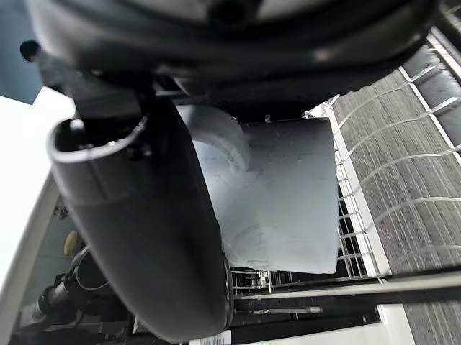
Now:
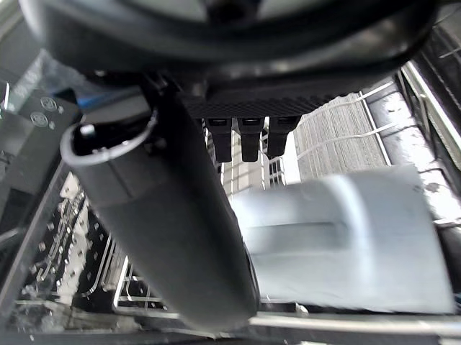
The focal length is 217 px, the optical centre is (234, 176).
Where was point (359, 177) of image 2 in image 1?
[422, 163]
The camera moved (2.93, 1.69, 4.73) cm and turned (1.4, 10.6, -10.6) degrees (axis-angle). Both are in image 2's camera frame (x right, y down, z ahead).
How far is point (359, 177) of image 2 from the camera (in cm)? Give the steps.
Match in image 1: (422, 163)
Lens distortion: small
With the camera's turn undone = (422, 163) rotated by (-1.4, -10.6, 10.6) degrees = (360, 197)
Disparity in y = 197 - 177 = 20 px
Pixels from centre = 197 - 176 = 21 px
Depth = (focal length * move down - pixels from centre * move ahead) / disparity = (217 * 1.69 - 21 * 4.73) / 20 = (366.73 - 99.33) / 20 = 267.4 / 20 = 13.4 cm
